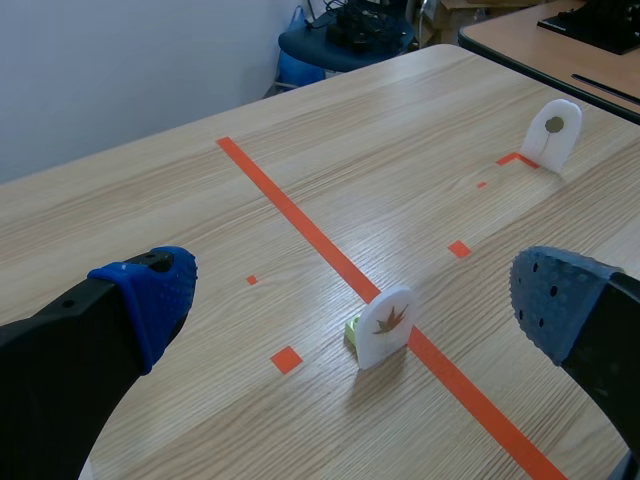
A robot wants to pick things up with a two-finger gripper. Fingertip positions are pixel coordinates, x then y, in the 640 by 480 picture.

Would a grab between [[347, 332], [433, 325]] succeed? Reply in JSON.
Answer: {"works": false, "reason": "slips"}

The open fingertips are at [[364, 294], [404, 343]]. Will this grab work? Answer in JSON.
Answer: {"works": true}

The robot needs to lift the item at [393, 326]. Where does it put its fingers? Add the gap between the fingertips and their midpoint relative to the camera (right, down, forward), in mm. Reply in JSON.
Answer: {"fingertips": [[344, 338], [421, 296]], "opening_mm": 72, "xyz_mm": [46, 51, 294]}

